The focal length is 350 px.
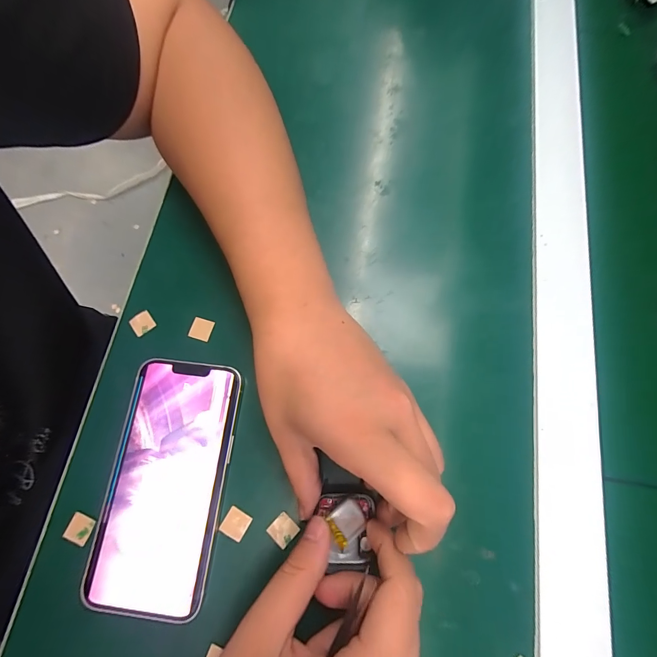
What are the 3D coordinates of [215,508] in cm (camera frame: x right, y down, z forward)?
(-7.0, 11.1, 21.7)

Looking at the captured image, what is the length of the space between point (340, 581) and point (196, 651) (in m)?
0.094

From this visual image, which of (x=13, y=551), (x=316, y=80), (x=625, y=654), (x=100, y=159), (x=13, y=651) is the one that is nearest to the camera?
(x=13, y=651)

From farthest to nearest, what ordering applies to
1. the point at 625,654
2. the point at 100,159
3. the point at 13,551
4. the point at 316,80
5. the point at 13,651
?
the point at 100,159
the point at 625,654
the point at 316,80
the point at 13,551
the point at 13,651

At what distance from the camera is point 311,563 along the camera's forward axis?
175 mm

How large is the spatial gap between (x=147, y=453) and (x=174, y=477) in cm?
2.4

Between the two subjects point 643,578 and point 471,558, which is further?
point 643,578

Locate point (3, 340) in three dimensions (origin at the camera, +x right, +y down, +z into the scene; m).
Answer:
(-0.196, 0.007, 0.209)

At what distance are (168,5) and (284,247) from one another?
0.176 metres

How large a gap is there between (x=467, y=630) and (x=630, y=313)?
262mm

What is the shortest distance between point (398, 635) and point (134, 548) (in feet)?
0.517

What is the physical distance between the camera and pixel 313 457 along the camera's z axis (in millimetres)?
201

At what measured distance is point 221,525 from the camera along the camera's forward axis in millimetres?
216

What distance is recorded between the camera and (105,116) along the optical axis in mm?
223

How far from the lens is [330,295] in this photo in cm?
21.3

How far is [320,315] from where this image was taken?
0.198 m

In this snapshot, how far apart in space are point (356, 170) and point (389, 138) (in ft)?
0.138

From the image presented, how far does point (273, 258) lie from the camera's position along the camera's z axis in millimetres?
206

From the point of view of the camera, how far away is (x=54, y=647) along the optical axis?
0.201m

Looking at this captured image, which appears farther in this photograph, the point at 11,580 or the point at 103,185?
the point at 103,185

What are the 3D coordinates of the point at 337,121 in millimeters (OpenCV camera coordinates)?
(8, -184, 313)

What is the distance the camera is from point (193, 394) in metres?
0.232

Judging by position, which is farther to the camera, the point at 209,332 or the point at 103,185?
the point at 103,185
